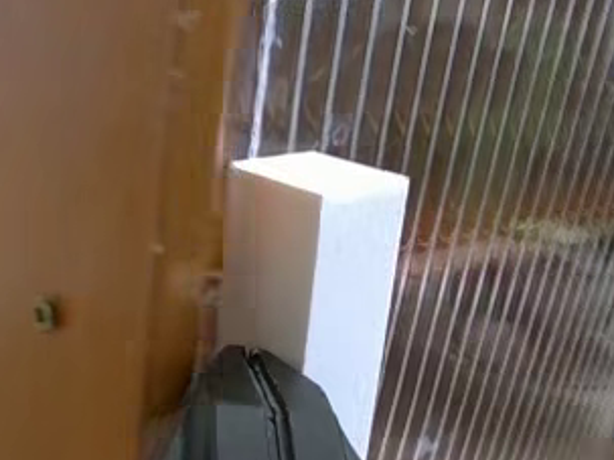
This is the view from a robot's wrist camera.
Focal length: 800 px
Next: the point at (343, 63) or the point at (519, 436), which is closer to the camera? Tell me briefly. Answer: The point at (343, 63), by the look of it.
Given 5 cm, is the point at (82, 311) nearer the camera than that? Answer: no
How much distance separates the camera from the point at (440, 100)? Tell me briefly. Answer: Somewhere near 12.8 cm.
Estimate depth: the point at (173, 37). Answer in a sentence. Answer: I'd estimate 8.2 cm.
How far from the camera would you say the point at (444, 179) is? Tell me briefly. Answer: Estimated at 13.6 cm.
How far does the point at (39, 51) lie from the point of view of this shot? Answer in a sentence. Answer: I'd estimate 9.7 cm.
How far is it from the point at (173, 37) over to the point at (519, 436)? Tell me briefly. Answer: 13.7 cm or so.
